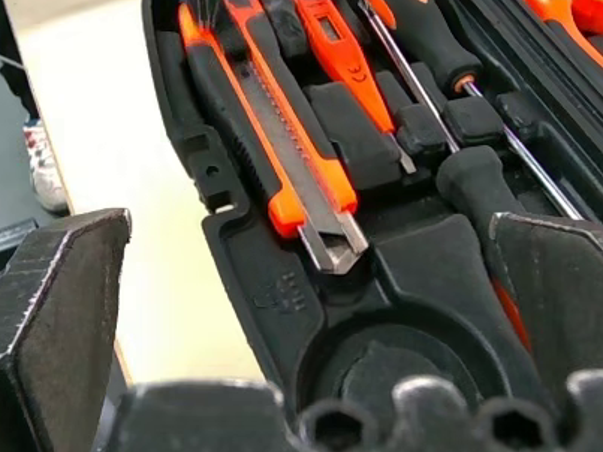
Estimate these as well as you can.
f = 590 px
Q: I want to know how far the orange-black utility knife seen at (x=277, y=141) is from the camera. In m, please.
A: About 0.212 m.
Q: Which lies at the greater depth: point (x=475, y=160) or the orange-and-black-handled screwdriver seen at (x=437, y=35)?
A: the orange-and-black-handled screwdriver seen at (x=437, y=35)
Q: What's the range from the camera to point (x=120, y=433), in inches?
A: I'd estimate 2.0 in.
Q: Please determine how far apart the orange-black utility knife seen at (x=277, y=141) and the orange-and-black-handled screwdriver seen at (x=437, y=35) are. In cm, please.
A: Around 8.9 cm, point to point.
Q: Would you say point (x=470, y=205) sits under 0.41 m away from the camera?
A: yes
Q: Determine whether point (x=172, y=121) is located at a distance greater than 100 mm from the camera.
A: yes
